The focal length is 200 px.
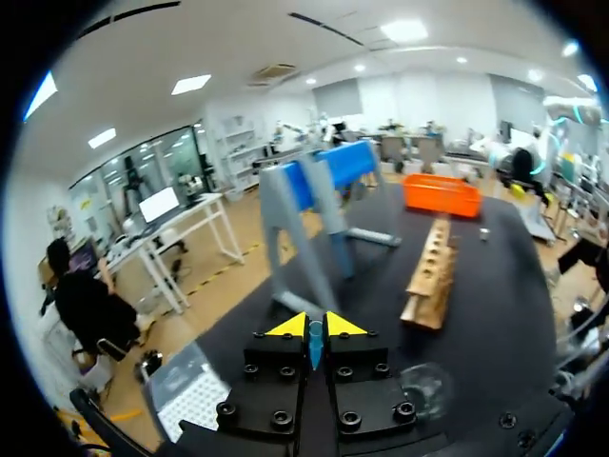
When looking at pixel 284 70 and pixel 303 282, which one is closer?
pixel 303 282

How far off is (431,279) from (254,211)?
318.4 centimetres

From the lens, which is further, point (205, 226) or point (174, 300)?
point (205, 226)

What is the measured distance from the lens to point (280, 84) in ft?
12.564

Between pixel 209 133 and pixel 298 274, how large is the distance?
16.201 feet

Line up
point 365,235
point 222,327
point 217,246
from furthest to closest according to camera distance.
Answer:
point 217,246 > point 365,235 > point 222,327

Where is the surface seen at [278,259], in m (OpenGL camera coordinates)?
(-0.062, -0.037, -0.344)

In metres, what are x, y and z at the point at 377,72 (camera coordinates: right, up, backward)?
(1.632, 4.289, -3.739)

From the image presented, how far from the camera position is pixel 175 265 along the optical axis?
2.159 metres

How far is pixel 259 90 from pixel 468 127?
538.5 cm

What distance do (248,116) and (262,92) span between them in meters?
0.872

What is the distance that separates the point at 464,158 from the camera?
4.410 ft

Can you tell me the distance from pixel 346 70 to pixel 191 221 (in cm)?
485.1

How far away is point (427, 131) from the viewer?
3216 millimetres

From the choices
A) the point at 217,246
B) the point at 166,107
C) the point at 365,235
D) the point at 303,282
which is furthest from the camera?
the point at 166,107

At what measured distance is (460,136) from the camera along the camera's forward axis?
11.537ft

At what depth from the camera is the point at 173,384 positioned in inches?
8.91

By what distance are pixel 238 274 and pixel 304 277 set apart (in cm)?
156.2

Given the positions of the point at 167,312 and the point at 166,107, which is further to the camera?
the point at 166,107

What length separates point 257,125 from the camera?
443.0 cm

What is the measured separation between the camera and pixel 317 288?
288mm

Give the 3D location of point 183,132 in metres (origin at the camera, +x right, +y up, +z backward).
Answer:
(-3.689, 2.971, -4.233)

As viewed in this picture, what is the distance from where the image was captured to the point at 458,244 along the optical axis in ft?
1.455
